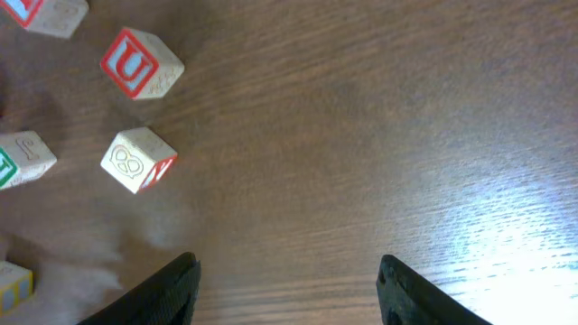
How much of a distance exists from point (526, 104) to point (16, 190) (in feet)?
1.283

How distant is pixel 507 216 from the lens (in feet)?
0.628

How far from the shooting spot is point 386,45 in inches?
7.06

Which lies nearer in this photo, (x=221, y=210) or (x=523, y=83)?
(x=523, y=83)

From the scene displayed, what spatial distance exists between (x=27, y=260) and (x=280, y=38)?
0.994 feet

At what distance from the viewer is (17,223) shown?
0.260m

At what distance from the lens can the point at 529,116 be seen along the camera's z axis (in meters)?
0.176

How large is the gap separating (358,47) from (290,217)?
12.5cm

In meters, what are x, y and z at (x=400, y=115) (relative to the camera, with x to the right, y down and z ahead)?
(0.073, -0.030, 0.187)

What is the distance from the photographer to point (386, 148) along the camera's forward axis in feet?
0.636

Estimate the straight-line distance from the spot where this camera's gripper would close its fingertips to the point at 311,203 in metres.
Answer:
0.118

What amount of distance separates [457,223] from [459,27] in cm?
12.5

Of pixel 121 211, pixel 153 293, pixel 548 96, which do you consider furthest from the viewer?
pixel 121 211

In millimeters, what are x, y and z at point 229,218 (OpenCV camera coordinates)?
(-43, 44, 225)

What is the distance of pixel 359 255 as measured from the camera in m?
0.215

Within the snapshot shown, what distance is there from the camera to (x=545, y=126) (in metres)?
0.176

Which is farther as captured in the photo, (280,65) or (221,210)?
(221,210)

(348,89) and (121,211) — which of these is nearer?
(348,89)

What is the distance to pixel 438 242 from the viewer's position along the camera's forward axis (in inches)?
7.99

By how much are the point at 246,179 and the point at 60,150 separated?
0.156 m

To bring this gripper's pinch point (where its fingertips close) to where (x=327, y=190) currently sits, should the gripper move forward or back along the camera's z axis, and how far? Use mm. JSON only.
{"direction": "forward", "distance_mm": 112}

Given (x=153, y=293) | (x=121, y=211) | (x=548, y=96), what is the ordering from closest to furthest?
(x=153, y=293) → (x=548, y=96) → (x=121, y=211)

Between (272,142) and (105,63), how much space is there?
11.4 centimetres

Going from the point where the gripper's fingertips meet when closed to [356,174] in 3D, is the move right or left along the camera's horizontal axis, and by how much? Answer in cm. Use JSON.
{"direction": "right", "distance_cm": 4.8}

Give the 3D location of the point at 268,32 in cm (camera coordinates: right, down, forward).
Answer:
(-1.1, -8.3, 18.8)

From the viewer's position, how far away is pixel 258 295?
23.7cm

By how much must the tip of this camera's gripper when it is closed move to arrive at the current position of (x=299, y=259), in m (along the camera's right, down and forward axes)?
(0.010, 0.040, 0.129)
